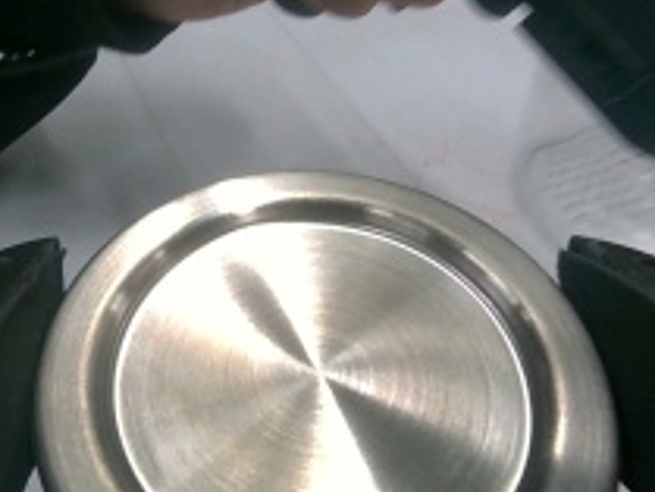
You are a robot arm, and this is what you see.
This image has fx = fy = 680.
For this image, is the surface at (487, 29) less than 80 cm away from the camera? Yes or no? yes
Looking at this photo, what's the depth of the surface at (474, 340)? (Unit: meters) roughly 0.080 m
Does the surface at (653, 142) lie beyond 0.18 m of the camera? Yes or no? no
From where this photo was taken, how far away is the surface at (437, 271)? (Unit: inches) roughly 3.4 in
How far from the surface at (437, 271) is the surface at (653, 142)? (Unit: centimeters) roughly 6.2 cm
